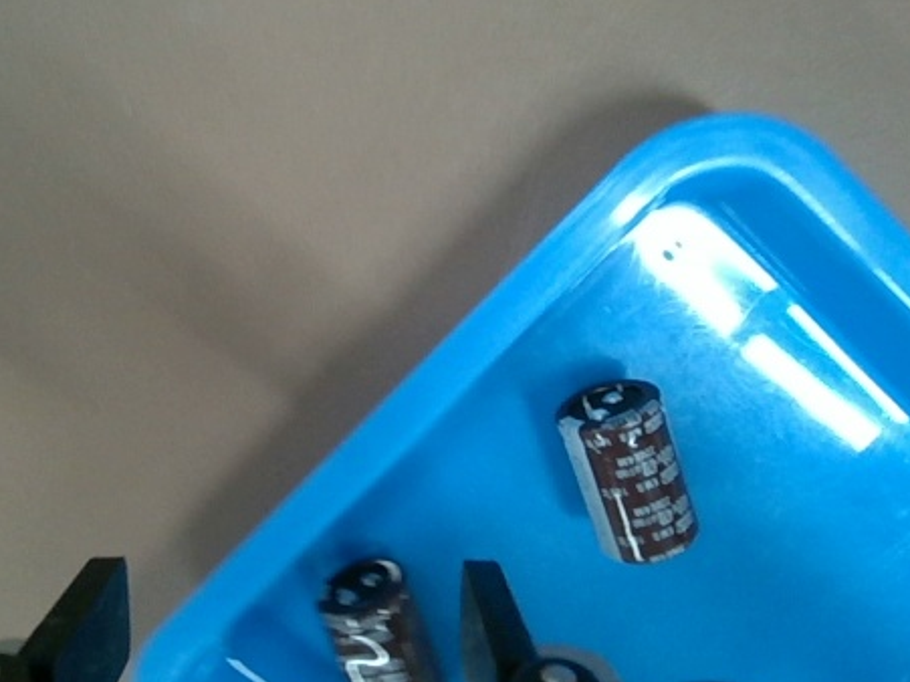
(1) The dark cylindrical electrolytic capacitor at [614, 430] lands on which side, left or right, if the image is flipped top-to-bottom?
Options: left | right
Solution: right
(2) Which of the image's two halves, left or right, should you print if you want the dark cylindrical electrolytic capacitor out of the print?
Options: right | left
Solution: left
